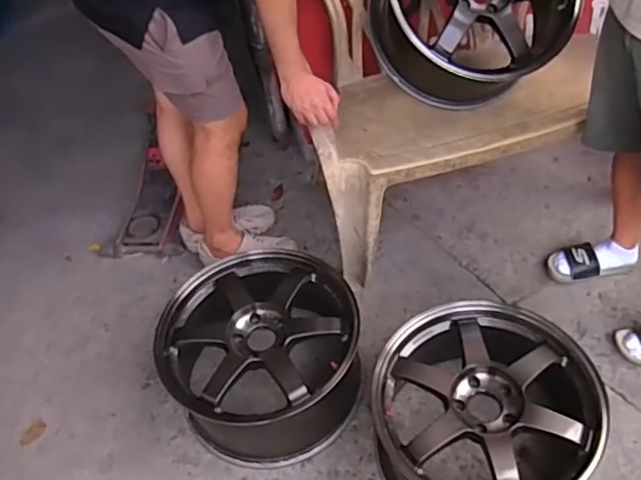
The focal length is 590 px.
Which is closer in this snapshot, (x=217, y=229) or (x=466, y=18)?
(x=466, y=18)

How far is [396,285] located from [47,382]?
105.6 centimetres

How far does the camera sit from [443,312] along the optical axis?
142.2cm

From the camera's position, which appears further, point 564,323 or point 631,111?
point 564,323

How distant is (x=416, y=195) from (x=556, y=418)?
0.919 m

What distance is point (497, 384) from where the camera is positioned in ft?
4.201

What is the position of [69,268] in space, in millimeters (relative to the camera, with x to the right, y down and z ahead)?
(-822, 95, 1962)

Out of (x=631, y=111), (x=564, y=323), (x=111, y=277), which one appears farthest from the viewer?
(x=111, y=277)

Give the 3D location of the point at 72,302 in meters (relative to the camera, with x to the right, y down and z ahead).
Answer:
(-0.768, 0.196, 1.854)

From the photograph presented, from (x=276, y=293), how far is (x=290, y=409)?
0.306m

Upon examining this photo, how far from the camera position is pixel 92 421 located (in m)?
1.627

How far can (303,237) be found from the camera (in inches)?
79.20

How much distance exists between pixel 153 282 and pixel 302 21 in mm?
924

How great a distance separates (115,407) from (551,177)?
5.141ft

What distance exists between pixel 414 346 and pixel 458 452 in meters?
0.289

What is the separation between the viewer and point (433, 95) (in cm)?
165.3

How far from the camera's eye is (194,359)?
5.505ft

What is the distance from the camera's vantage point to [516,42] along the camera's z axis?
1433 mm

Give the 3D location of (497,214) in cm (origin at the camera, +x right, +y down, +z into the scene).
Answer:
(58.5, -8.3, 191.7)

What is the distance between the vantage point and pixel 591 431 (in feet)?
3.920

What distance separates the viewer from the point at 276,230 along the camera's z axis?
2014 millimetres

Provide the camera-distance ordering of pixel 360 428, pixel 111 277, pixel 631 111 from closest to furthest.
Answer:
pixel 631 111
pixel 360 428
pixel 111 277

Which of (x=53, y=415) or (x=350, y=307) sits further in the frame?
(x=53, y=415)
